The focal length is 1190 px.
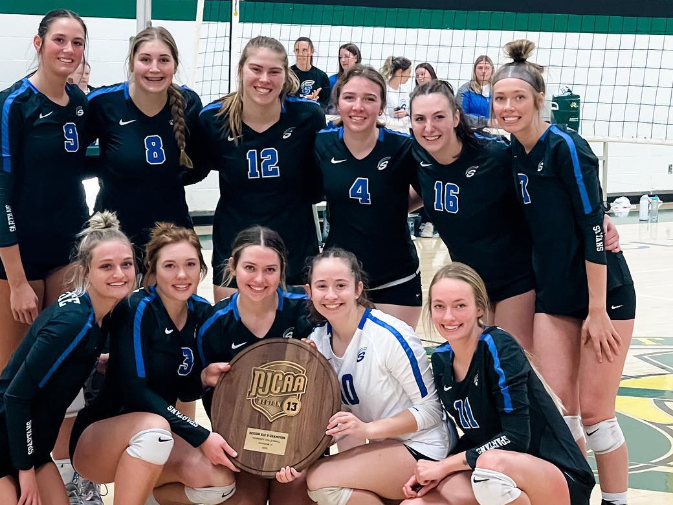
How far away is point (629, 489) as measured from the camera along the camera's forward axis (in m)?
4.97

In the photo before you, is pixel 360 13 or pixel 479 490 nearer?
pixel 479 490

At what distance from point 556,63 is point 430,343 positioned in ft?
30.9

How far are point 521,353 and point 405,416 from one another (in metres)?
0.44

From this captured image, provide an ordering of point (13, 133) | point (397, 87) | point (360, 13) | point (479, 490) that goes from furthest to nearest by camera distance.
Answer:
1. point (360, 13)
2. point (397, 87)
3. point (13, 133)
4. point (479, 490)

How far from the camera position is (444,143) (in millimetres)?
4218

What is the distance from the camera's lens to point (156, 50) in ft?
14.4

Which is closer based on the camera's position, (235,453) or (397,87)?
(235,453)

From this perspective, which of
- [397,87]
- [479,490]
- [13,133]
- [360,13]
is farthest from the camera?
[360,13]

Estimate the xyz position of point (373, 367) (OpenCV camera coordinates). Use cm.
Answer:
(12, 39, 400)

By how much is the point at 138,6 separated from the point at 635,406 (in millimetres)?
4203

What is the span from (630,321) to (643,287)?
6.32 meters

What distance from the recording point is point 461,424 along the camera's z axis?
3891mm

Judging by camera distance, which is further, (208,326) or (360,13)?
(360,13)

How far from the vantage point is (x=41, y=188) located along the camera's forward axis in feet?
14.4

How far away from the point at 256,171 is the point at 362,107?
1.60 feet

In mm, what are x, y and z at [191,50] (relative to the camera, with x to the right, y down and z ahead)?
(-1700, -2377, 14010)

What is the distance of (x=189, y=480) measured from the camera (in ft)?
13.1

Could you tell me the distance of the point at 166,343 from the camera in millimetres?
4080

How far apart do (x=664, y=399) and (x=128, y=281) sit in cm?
359

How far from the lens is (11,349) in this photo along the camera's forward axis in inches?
178

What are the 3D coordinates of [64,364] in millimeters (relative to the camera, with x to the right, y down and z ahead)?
(-877, 359, 3806)

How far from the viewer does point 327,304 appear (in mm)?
3982
